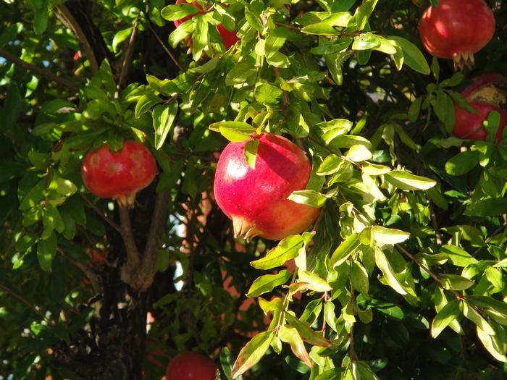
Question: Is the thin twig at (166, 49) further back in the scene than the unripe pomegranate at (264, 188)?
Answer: yes

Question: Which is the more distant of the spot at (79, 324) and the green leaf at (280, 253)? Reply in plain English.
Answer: Seen from the camera, of the spot at (79, 324) and the green leaf at (280, 253) the further one is the spot at (79, 324).

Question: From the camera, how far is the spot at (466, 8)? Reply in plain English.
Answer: From the lens, the spot at (466, 8) is about 101.6 cm away.

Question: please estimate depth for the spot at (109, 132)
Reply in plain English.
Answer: The spot at (109, 132) appears at a camera distance of 97.0 cm.

